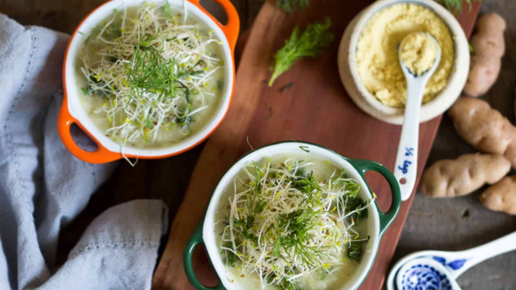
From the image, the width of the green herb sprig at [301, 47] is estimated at 2.3cm.
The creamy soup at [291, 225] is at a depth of 45.3cm.
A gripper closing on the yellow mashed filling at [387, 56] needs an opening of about 7.6cm.
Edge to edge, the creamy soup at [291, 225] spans 10.3cm.
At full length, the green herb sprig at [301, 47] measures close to 6.4cm.
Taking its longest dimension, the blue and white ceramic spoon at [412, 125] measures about 12.2cm.
